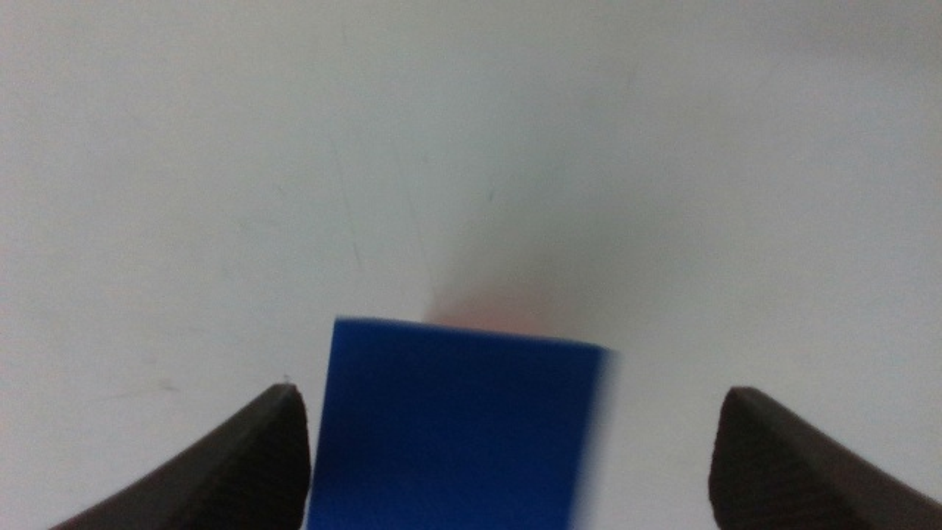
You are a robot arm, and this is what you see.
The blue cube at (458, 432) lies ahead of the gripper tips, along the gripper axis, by 0.6 inches.
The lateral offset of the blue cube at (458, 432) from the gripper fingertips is 0.3 inches to the left.
